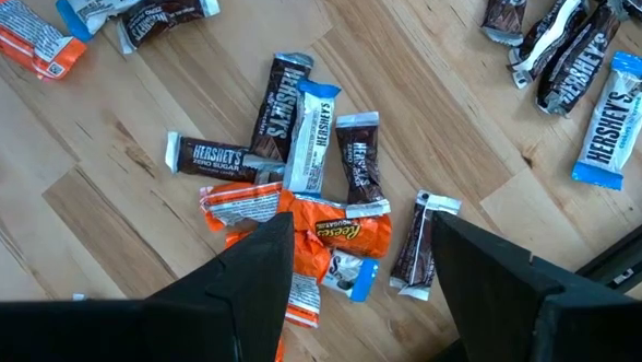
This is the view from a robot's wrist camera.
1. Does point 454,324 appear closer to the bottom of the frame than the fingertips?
yes
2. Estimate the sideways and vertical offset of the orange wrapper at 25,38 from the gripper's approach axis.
233mm to the left, 53mm up
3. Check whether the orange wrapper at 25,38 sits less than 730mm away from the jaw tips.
yes
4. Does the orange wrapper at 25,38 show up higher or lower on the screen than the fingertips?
higher
